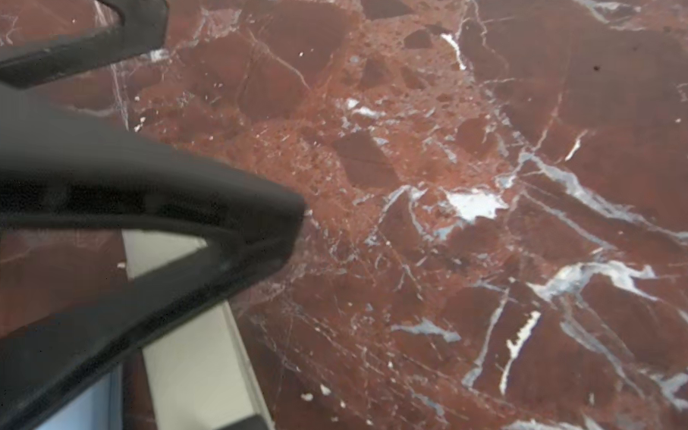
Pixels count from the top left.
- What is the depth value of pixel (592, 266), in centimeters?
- 21.0 cm, roughly.
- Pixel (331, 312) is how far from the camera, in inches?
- Somewhere near 7.4 in.
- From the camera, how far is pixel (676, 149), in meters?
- It's roughly 0.246 m from the lens.
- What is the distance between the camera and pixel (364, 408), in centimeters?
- Somewhere near 17.0 cm.
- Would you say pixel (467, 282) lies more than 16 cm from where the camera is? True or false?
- True.
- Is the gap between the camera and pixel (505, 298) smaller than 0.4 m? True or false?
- True.
